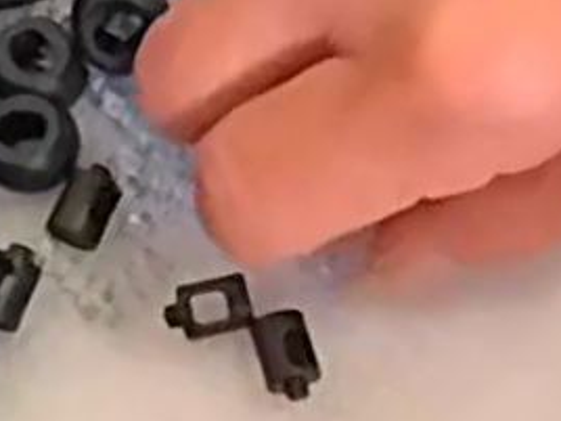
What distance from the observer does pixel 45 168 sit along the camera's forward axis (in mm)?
256

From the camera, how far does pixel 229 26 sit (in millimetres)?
209

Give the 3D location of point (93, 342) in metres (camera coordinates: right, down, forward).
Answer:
(-0.032, 0.023, 0.250)

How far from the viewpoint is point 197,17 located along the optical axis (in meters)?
0.212

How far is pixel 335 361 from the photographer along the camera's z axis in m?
0.242

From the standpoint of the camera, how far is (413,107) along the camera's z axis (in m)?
0.182

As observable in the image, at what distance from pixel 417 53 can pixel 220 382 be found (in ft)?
0.280

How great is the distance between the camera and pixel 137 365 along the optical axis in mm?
248

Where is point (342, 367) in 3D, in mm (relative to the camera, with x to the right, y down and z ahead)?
(10, 27, 242)

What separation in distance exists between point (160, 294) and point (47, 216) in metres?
0.025

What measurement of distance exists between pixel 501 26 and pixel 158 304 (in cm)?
9.4

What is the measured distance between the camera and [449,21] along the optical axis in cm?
18.0

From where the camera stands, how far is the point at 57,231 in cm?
25.4

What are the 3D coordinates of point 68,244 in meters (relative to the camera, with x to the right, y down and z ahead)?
(-0.037, 0.006, 0.254)

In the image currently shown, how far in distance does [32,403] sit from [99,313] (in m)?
0.019

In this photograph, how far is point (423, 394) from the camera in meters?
0.238
